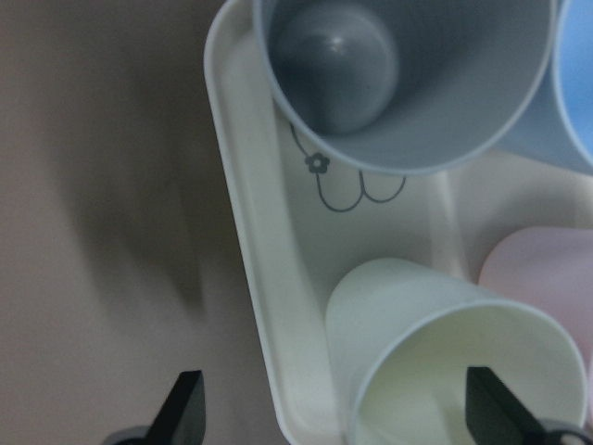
Operator: Do I correct left or right to get aligned with the cup at <400, 87>?
Robot: right
Operator: How far ahead along the tool axis is the cup at <400, 87> from the TCP?
Robot: approximately 1.2 in
Operator: Would the jaws have to travel up or down in the wrist-cam image to be aimed directly at the cup at <400, 87>?
Robot: up
